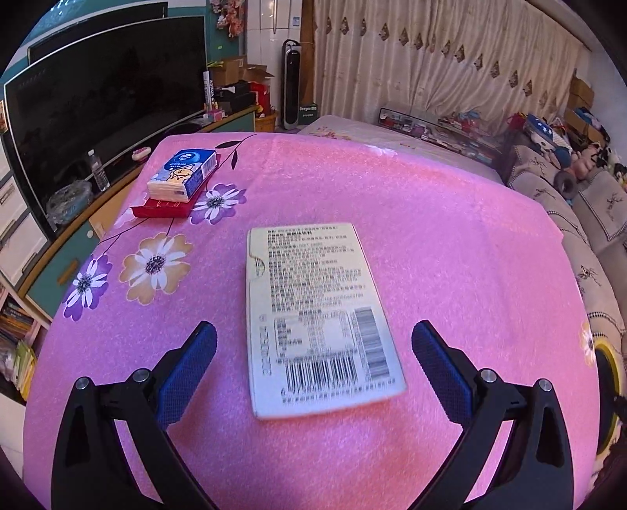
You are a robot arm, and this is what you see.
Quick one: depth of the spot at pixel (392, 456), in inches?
3.8 in

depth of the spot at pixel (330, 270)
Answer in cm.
13.9 cm

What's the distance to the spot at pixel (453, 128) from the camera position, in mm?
1816 mm

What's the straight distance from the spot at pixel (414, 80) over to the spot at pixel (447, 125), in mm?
622 mm

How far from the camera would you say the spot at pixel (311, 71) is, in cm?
202.7 cm

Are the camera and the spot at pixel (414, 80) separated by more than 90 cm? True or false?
true

